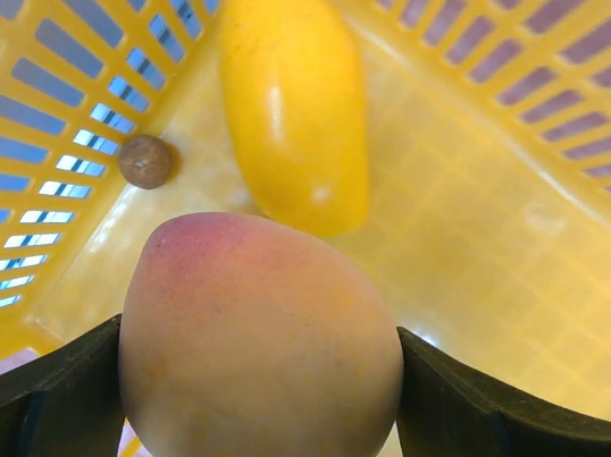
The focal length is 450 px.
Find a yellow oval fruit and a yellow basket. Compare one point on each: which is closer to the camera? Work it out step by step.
Yellow oval fruit: at (294, 95), depth: about 18.0 cm
Yellow basket: at (22, 95), depth: about 15.0 cm
Comparison: 15.0 < 18.0
Answer: yellow basket
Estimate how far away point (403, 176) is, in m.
0.239
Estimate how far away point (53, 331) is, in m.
0.263
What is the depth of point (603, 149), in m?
0.195
